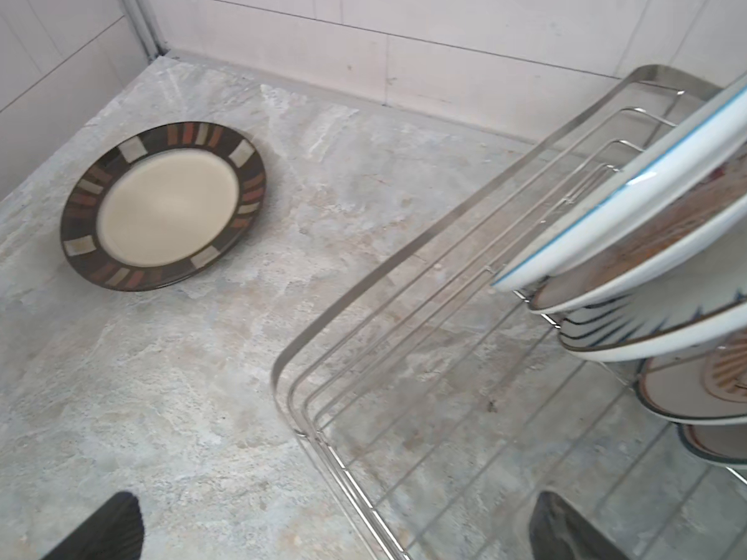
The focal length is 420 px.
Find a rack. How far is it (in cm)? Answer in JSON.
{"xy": [440, 405], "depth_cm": 33.4}
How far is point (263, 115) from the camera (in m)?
0.544
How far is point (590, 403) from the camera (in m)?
0.323
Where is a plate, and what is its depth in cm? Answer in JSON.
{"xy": [166, 203], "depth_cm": 47.3}
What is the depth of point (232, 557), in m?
0.298
